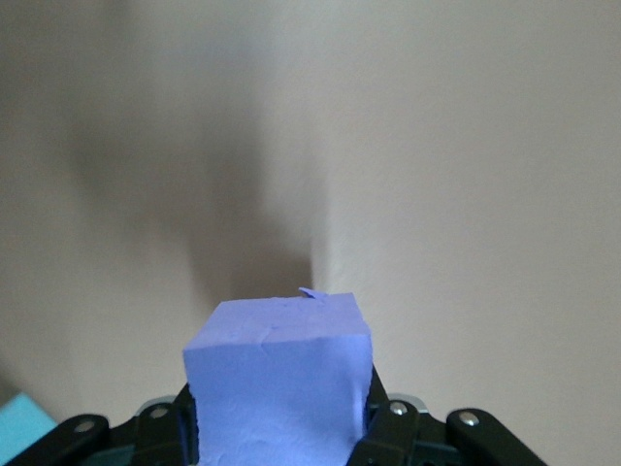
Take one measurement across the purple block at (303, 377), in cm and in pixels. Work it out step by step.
Real span ≈ 5.7 cm
Endpoints: (187, 377), (371, 377)
Span in the image = 371 - 187 = 184 px
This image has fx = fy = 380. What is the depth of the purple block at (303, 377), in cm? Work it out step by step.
Depth = focal length · real span / span in the image = 380 · 5.7 / 184 = 11.8 cm
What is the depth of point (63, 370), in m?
0.222
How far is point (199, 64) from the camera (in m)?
0.220
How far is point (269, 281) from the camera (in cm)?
23.6
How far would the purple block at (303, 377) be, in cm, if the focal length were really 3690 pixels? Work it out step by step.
Depth = focal length · real span / span in the image = 3690 · 5.7 / 184 = 114.3 cm
